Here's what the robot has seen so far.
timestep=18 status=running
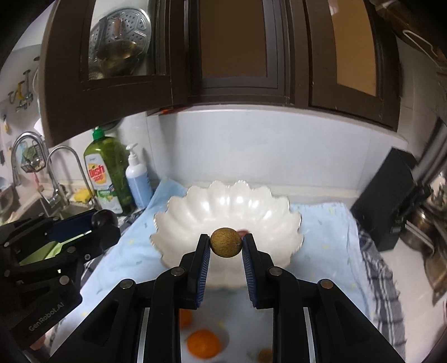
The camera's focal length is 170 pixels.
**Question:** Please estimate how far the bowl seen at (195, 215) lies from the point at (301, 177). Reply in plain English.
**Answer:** It comes to 0.285 m.

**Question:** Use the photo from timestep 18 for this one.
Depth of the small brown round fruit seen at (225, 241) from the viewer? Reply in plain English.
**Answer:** Depth: 0.113 m.

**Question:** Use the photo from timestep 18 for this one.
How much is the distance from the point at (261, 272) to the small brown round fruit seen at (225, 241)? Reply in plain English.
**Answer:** 0.039 m

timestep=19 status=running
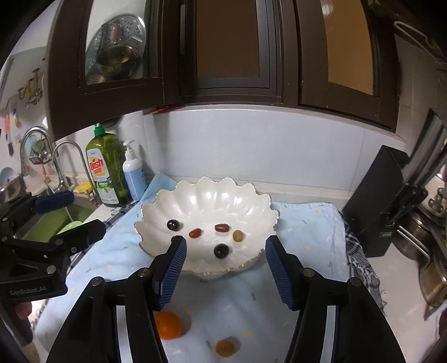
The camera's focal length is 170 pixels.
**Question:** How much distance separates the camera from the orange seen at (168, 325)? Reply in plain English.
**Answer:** The depth is 0.171 m.

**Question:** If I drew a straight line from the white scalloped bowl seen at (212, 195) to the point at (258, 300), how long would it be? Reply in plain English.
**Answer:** Roughly 0.280 m in a straight line.

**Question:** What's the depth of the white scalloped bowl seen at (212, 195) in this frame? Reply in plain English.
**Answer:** Looks like 0.444 m.

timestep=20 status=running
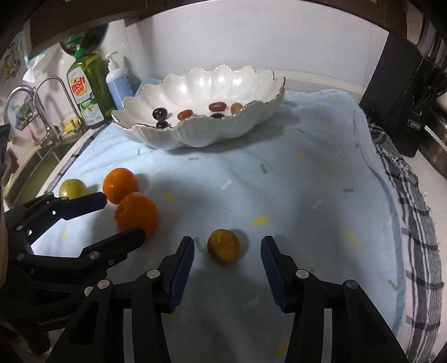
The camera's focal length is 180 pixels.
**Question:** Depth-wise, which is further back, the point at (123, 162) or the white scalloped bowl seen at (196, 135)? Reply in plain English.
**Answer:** The point at (123, 162) is deeper.

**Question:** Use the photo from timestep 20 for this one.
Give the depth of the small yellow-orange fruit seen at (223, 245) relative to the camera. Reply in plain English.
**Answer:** 0.124 m or so.

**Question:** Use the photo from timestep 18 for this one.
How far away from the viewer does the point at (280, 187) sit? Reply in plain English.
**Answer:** Depth: 0.439 m.

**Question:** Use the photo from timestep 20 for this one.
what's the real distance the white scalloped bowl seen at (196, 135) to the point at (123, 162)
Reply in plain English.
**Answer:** Straight line: 0.143 m.

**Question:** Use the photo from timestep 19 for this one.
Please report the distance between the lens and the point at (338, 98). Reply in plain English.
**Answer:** 0.338 m.

